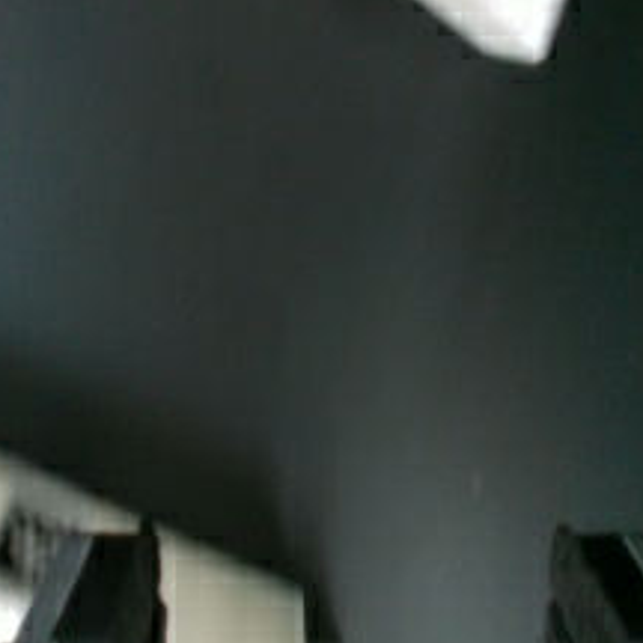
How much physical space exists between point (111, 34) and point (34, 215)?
0.124ft

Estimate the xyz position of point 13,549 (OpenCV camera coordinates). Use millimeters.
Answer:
(-91, 38, 139)

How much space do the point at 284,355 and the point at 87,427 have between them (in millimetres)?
63

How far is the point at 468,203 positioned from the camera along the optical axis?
5.79 inches

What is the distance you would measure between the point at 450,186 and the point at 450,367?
0.03 metres

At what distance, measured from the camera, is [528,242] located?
5.94 inches

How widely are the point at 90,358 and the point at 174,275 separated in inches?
1.16

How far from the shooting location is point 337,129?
0.14 metres

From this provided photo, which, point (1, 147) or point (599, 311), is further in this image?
point (599, 311)

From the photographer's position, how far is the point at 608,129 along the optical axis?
5.77 inches

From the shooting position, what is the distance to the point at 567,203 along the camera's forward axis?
5.90 inches

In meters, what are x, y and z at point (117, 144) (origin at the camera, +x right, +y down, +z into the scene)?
(-0.058, -0.029, 0.135)

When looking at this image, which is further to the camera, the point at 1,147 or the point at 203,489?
the point at 203,489

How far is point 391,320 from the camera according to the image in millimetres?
152

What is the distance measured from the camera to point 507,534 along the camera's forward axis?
0.554 ft

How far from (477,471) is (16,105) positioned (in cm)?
15.6

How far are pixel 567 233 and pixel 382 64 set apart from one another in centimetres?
6.8

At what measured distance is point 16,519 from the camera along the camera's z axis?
0.14m

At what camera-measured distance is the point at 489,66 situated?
0.14 m

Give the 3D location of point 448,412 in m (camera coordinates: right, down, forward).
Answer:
(0.043, 0.017, 0.159)
